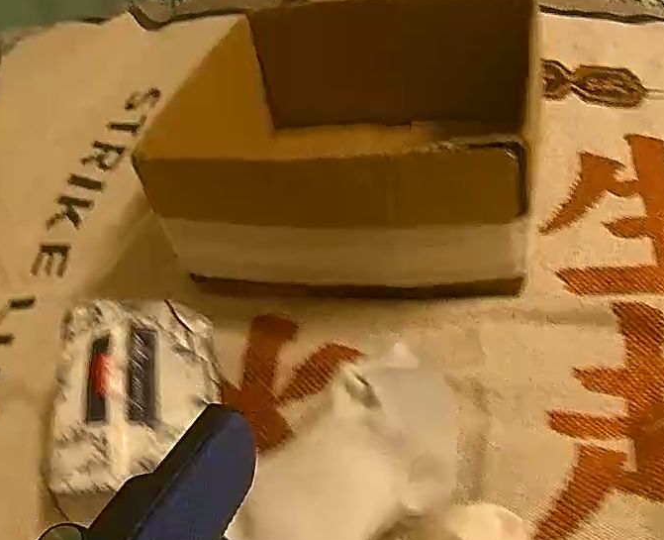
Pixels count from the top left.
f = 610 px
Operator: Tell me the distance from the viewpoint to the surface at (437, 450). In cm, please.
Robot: about 21.3 centimeters
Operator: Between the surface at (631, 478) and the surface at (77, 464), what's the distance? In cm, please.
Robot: about 24.0 centimeters
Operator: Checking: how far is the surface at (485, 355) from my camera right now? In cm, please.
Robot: about 31.1 centimeters
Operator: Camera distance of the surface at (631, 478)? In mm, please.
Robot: about 230 millimeters
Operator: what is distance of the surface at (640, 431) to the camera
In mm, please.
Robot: about 260 millimeters
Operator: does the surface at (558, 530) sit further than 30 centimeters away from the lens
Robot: no
